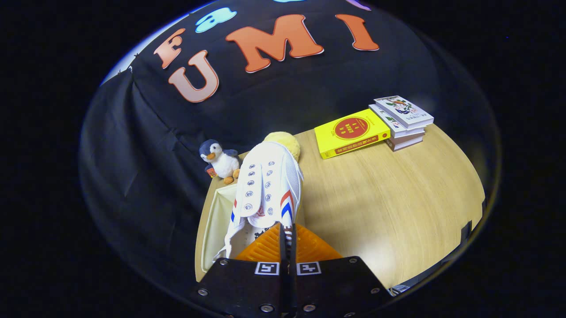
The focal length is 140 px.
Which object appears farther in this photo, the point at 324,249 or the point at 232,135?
the point at 232,135

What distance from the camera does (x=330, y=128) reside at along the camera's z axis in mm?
537

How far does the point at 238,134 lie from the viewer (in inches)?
30.94

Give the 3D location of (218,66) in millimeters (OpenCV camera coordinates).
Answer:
(-328, -536, 470)

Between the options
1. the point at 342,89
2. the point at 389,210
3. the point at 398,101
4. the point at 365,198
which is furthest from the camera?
the point at 342,89

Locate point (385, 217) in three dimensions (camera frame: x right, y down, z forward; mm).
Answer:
(233, 144, 266)

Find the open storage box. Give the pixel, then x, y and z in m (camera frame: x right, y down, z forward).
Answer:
(215, 221), at (-0.172, 0.156, 0.293)

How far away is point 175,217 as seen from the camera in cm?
71.4

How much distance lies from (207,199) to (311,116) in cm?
68.1

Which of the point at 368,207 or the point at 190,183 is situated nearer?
the point at 368,207

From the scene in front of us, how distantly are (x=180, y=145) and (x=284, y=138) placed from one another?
76.3cm

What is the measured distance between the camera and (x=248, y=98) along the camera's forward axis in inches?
24.44

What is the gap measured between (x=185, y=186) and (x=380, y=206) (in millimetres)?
1112

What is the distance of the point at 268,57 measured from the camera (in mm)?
455

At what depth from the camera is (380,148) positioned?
0.436 metres

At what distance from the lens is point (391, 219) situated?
25.3 cm

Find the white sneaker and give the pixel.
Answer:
[269, 186]

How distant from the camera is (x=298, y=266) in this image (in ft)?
0.201

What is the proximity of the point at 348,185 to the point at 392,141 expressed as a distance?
9.43 inches
